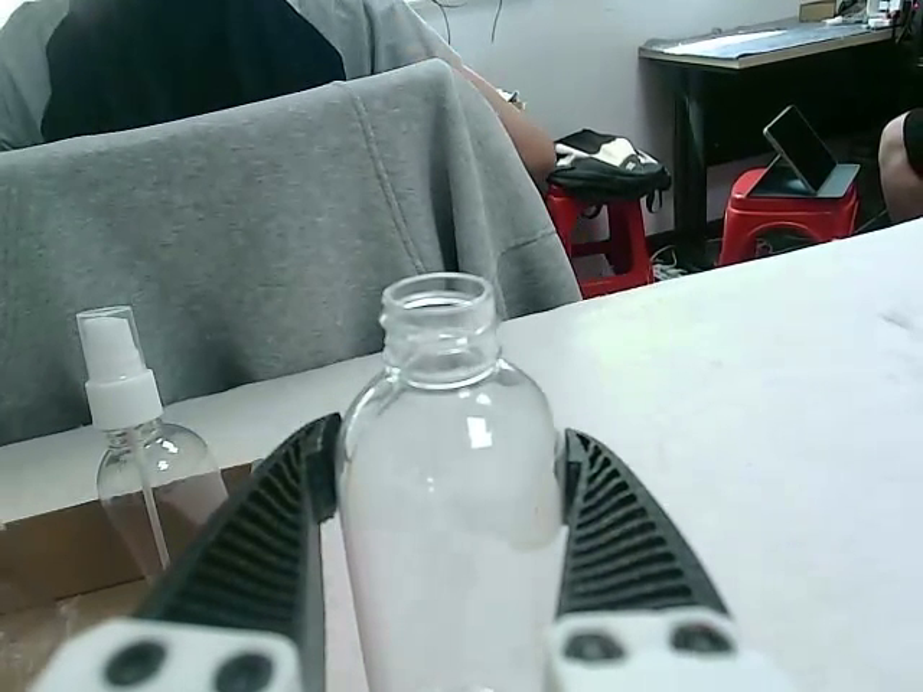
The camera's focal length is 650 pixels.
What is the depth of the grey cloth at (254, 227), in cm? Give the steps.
Actual size ≈ 19.4 cm
Edge pixels: (226, 112), (290, 372)
Size in the image = √((290 - 226)² + (372 - 112)²) = 268 px
Depth = focal length × actual size / size in the image = 650 × 19.4 / 268 = 47.1 cm
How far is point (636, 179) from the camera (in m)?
1.745
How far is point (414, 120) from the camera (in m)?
0.469
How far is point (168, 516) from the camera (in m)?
0.255
